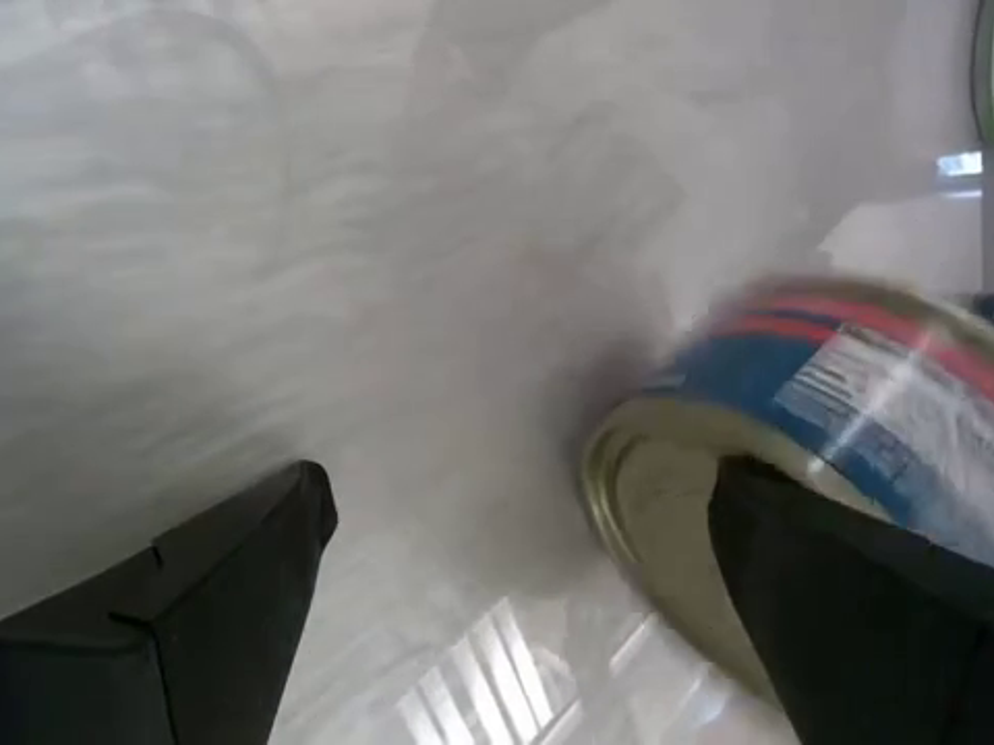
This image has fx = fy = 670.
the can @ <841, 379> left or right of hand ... right
